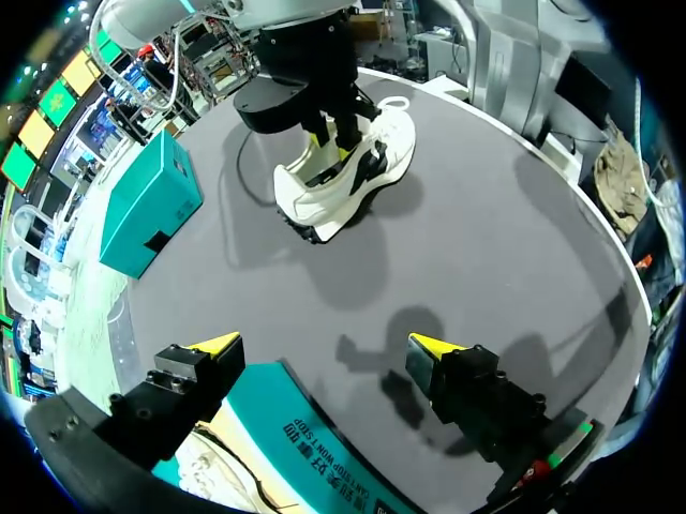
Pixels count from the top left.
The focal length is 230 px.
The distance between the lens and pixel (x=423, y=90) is 44.7 cm.
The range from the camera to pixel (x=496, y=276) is 25.6 cm.
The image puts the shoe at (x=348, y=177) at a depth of 28.3 cm.
